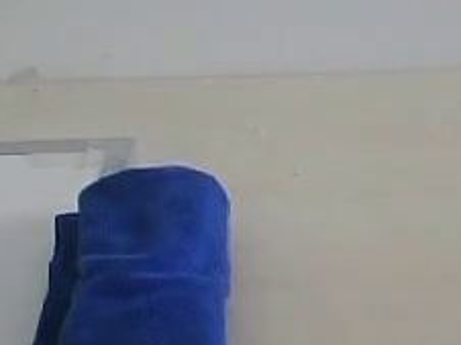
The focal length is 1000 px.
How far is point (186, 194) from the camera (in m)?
0.465
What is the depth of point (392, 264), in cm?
48.0
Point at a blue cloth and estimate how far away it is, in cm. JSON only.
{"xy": [139, 305], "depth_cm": 39.6}
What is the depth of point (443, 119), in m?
0.605
